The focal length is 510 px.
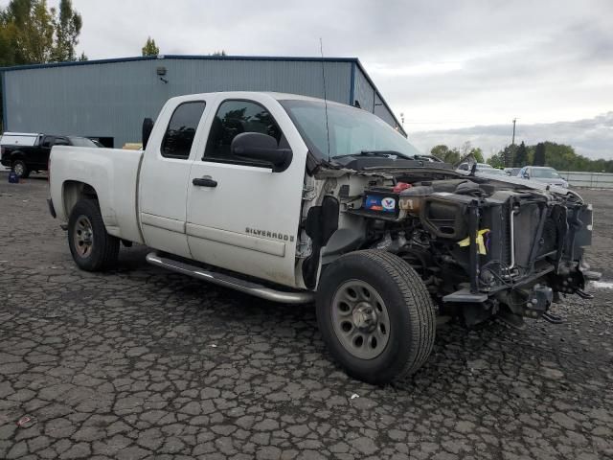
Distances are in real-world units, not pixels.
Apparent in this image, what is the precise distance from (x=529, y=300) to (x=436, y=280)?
59 cm

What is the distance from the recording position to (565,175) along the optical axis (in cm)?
4862

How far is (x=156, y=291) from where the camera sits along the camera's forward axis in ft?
16.5

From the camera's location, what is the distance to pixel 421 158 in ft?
14.3

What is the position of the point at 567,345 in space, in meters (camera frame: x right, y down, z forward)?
(2.10, 0.93, 4.07)

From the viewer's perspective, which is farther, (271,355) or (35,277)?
(35,277)

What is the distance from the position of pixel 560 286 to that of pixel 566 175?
51293mm

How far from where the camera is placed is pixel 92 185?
17.5ft

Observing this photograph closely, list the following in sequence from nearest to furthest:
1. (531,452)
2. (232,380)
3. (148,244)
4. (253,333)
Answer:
1. (531,452)
2. (232,380)
3. (253,333)
4. (148,244)

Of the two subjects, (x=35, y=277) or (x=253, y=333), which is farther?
(x=35, y=277)

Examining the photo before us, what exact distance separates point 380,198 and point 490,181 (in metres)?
1.13

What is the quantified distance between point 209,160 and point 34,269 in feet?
9.33

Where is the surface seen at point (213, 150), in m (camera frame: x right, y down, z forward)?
(-0.78, -0.66, 4.24)

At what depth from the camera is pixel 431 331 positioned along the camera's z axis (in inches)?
118

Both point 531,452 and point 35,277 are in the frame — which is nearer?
point 531,452

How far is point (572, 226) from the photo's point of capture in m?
3.64

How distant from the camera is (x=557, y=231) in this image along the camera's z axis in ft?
11.7

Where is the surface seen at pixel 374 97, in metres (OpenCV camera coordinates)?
(3.37, -6.62, 25.23)

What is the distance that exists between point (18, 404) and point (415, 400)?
7.43ft

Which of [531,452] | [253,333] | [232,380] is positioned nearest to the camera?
[531,452]

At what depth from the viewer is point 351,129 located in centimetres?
429

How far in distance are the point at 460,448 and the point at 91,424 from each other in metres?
1.91

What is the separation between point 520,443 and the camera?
2.65 m
